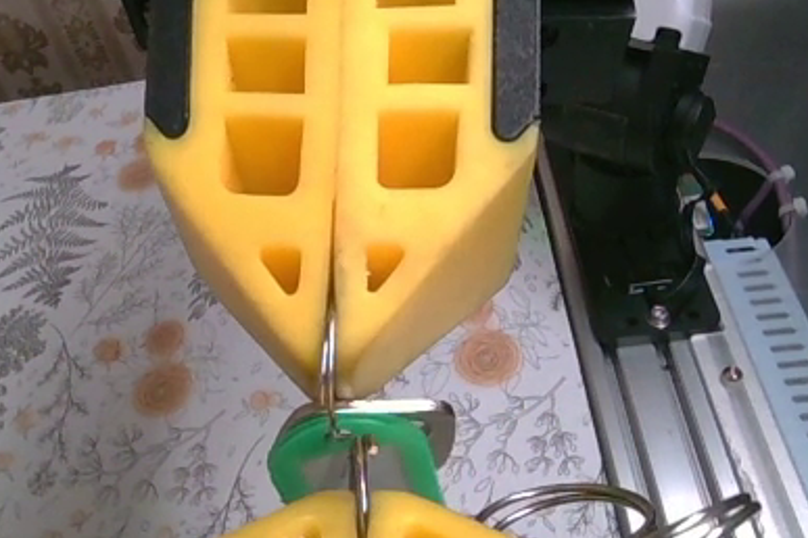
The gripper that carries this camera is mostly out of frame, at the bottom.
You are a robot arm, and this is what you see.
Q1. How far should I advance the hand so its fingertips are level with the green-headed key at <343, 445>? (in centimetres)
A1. Approx. 1.1 cm.

